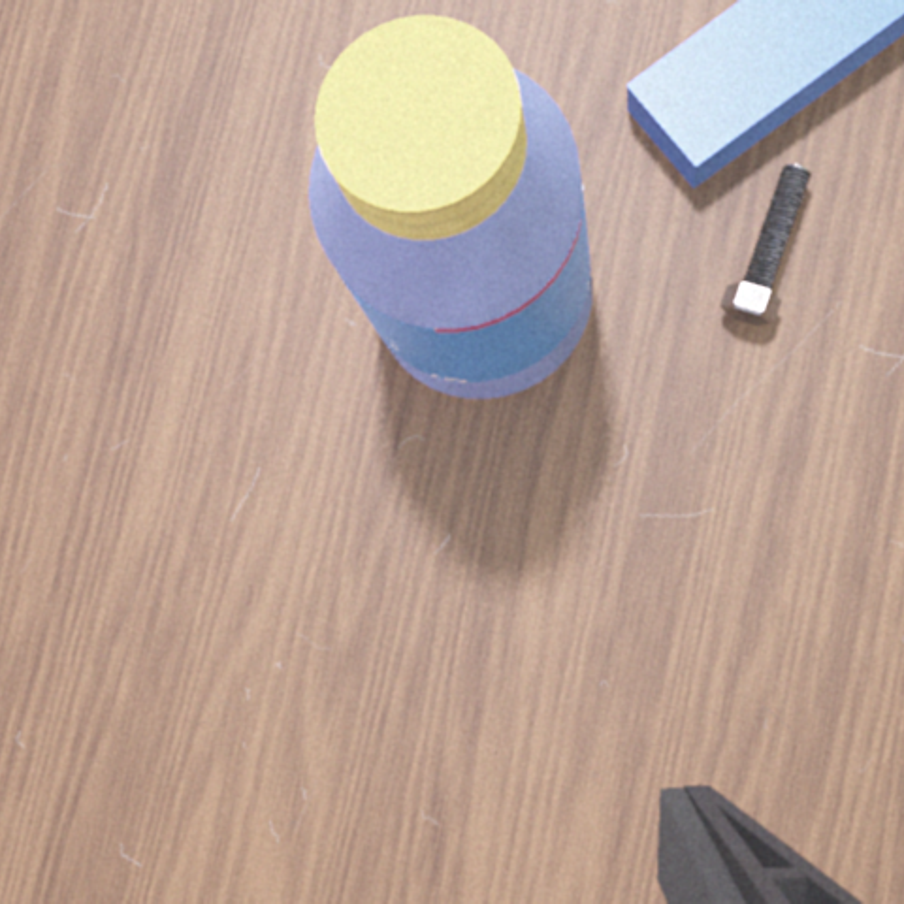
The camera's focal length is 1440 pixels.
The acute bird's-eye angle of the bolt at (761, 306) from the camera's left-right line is 70°.
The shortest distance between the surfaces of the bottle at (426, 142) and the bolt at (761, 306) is 1.0 inches.
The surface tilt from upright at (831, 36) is 90°.
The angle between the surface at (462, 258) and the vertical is 27°.
